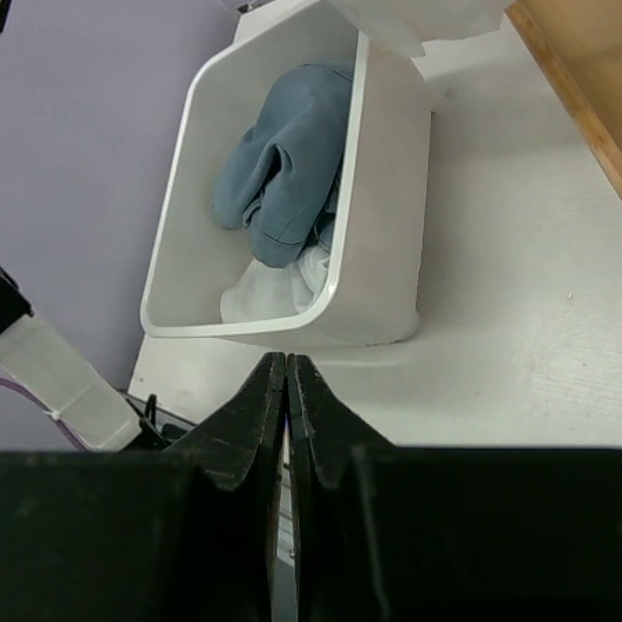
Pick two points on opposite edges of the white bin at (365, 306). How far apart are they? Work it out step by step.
Actual size: about 28.9 cm
Opposite edges: (173, 166), (426, 182)
Size in the image = sqrt((426 - 173)^2 + (182 - 166)^2) = 254 px
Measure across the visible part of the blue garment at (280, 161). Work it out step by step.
Actual size: about 18.4 cm
Opposite edges: (265, 264), (294, 69)
Size in the image = sqrt((294 - 265)^2 + (264 - 69)^2) = 197 px
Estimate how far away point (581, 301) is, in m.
0.443
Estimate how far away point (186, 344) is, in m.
0.814
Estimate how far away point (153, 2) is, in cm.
93.7
